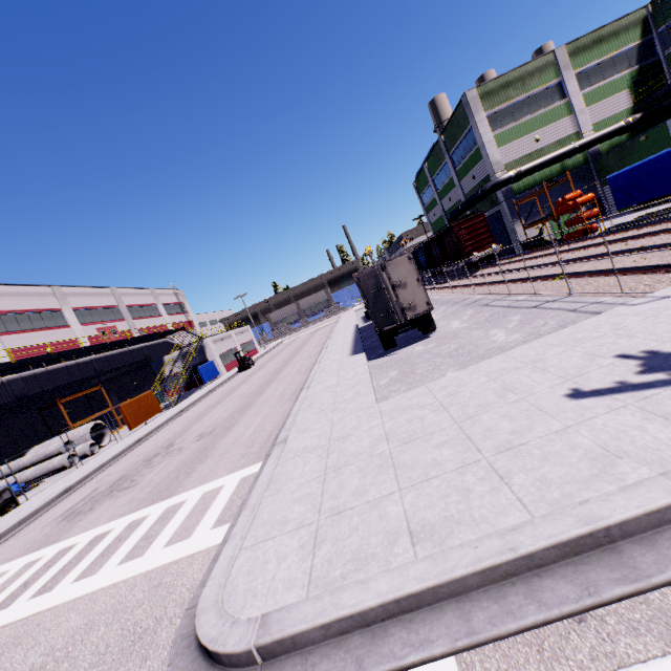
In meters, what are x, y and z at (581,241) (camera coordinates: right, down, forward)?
(14.98, -5.72, 20.44)

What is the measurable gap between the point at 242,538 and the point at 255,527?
24 cm

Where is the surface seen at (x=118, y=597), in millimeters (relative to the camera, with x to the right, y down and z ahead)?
(-3582, 4328, 5551)

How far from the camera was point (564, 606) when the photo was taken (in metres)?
2.70

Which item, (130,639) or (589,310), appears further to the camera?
(589,310)

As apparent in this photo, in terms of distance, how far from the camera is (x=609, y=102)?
95.9 ft

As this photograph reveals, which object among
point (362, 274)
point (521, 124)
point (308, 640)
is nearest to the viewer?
point (308, 640)

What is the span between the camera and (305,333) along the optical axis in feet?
182

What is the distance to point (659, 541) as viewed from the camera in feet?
9.39

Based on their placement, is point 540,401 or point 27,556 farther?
point 27,556

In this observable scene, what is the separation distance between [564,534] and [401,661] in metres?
1.80

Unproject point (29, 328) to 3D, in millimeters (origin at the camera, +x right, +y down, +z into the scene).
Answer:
(-26076, -581, 28625)

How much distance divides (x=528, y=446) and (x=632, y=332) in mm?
3865

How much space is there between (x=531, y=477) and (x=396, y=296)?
1149cm

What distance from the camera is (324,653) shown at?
3.14m

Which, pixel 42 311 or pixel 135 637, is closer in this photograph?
pixel 135 637

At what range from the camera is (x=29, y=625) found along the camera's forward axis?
19.2 ft

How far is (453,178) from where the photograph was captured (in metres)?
38.7

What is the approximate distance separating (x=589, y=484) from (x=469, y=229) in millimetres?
31322

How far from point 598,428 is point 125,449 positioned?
21.1 meters

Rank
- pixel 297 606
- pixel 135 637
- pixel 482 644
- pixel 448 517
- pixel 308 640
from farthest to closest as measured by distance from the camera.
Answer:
pixel 135 637
pixel 448 517
pixel 297 606
pixel 308 640
pixel 482 644

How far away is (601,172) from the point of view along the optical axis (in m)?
29.4

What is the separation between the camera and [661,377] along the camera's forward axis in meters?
4.66
